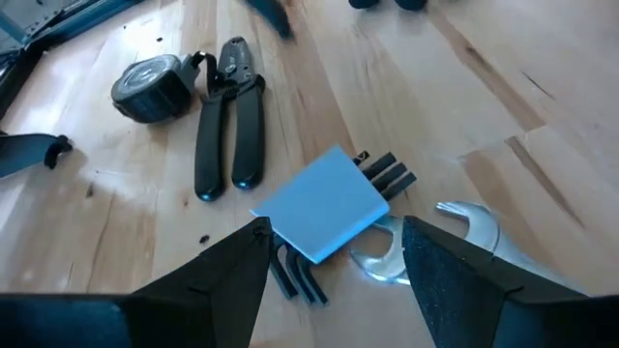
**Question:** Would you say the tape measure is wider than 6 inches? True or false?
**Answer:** False.

